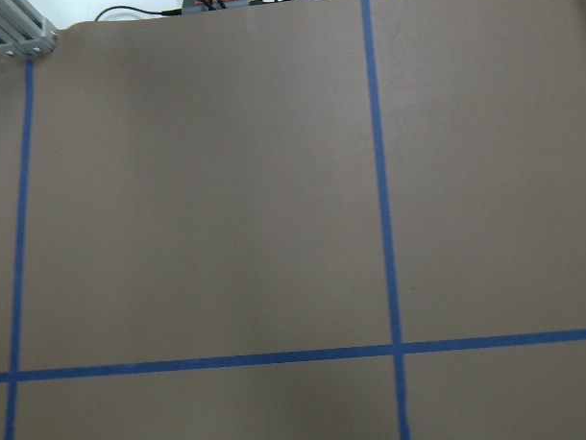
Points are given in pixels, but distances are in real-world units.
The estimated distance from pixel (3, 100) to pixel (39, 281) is 0.223 m.
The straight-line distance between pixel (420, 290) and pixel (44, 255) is 0.400 m.
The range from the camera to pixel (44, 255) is 0.481 m.
